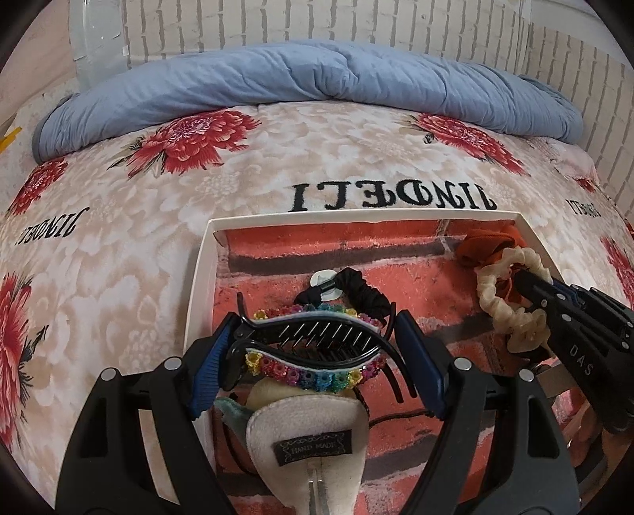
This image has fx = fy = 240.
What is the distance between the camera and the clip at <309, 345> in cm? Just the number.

10.4

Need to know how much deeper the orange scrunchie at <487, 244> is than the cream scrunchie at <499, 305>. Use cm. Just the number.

2.7

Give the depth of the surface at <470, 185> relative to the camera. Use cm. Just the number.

29.0

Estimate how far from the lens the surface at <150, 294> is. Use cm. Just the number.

16.1

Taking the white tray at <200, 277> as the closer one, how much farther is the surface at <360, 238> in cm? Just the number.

6.0

